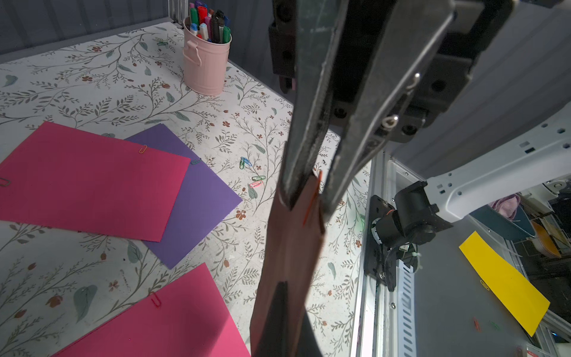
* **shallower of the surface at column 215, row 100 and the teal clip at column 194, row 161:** The teal clip at column 194, row 161.
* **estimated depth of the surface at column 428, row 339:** 37.2 cm.
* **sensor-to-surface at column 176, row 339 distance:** 24.1 cm.
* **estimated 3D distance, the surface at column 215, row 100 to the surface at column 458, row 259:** 72.9 cm.
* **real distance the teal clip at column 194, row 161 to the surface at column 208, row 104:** 16.1 cm.
